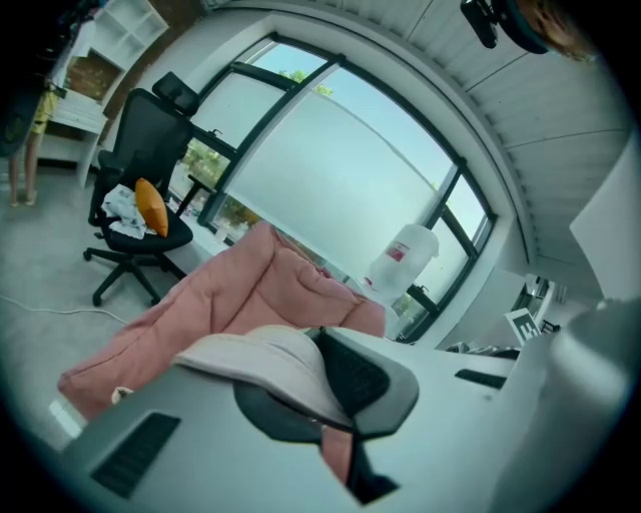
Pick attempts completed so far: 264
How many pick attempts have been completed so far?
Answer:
264 pick attempts
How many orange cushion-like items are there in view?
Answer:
One
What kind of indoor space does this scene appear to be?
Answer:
An office or workspace
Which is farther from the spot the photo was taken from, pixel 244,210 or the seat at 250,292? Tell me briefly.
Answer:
Pixel 244,210 is more distant.
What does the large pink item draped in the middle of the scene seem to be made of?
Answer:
It seems to be made of soft, padded fabric.
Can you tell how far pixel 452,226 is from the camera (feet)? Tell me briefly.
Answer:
4.6 feet or so.
